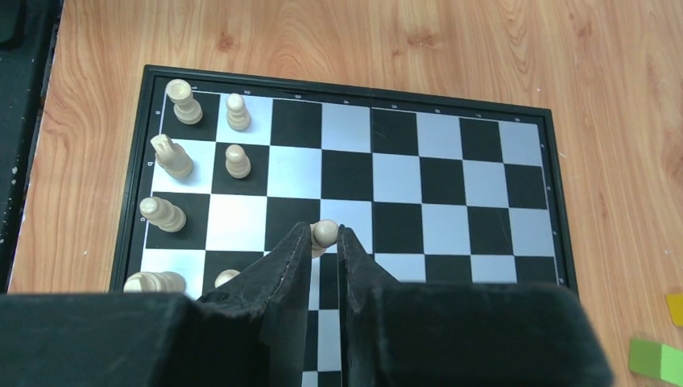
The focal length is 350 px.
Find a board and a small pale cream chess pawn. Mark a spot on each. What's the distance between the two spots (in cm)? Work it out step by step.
Board: pixel (378, 160), depth ~ 24.8 cm
Small pale cream chess pawn: pixel (238, 113), depth ~ 21.6 cm
Gap in the image plane ~ 9.5 cm
Depth gap = 24.8 - 21.6 = 3.2 cm
Distance = sqrt(gap in the image plane**2 + depth gap**2) = sqrt(9.5**2 + 3.2**2) = 10.0 cm
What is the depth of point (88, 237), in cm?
22.0
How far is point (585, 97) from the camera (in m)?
0.328
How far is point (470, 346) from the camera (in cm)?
3.1
